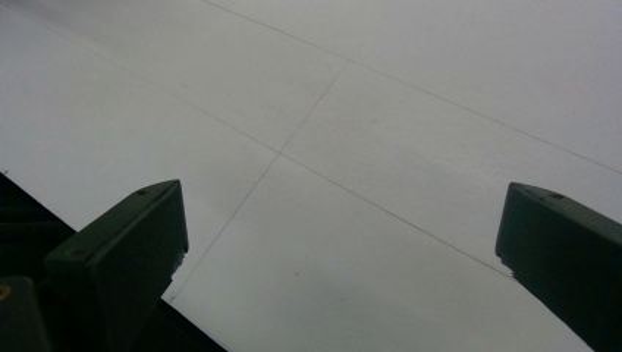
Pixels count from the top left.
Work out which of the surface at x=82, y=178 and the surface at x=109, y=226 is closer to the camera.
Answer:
the surface at x=109, y=226
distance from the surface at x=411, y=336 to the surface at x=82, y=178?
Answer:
approximately 22.4 centimeters
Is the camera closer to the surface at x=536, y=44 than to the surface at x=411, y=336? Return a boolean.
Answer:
false
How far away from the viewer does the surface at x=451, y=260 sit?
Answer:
approximately 17.6 centimeters
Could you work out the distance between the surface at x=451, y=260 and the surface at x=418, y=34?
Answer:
approximately 17.2 centimeters
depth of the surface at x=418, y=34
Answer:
approximately 24.7 centimeters
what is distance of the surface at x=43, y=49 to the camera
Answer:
approximately 26.4 centimeters
